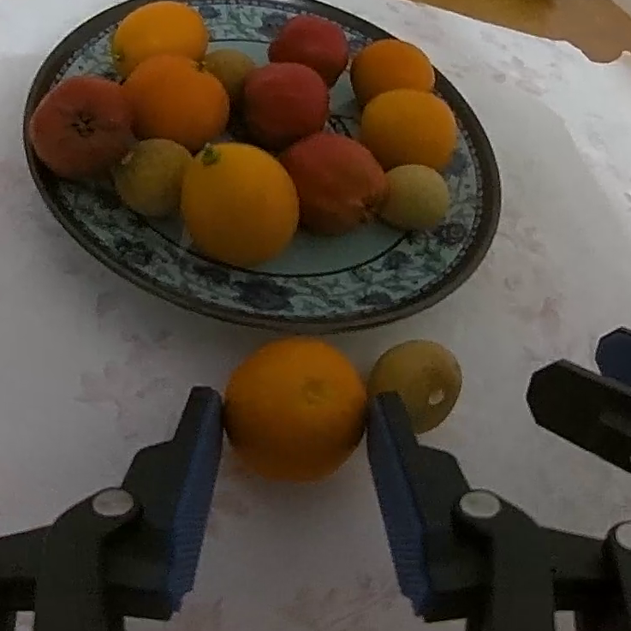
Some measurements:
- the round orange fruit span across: 1.3 inches
